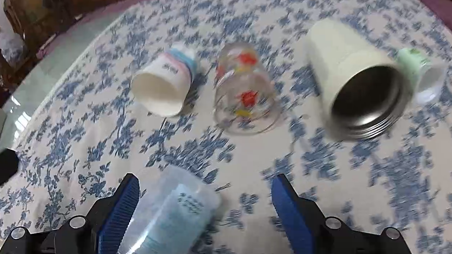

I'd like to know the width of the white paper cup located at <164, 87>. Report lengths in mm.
In reality, the white paper cup located at <164, 87> is 63 mm wide.
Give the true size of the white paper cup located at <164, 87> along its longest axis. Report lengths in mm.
Tip to tip, the white paper cup located at <164, 87> measures about 101 mm.
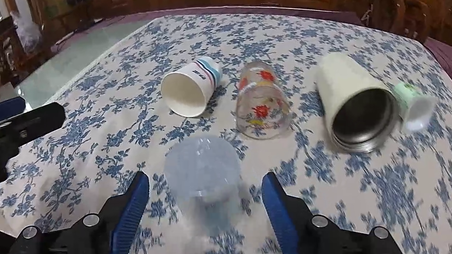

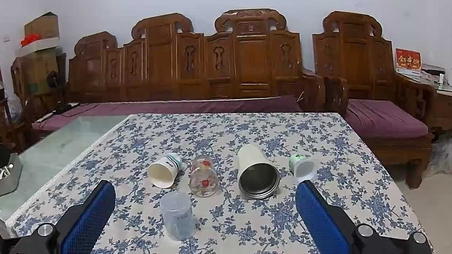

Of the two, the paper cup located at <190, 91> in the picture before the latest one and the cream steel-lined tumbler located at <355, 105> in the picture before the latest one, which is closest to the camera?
Measured from the camera, the closer of the paper cup located at <190, 91> in the picture before the latest one and the cream steel-lined tumbler located at <355, 105> in the picture before the latest one is the cream steel-lined tumbler.
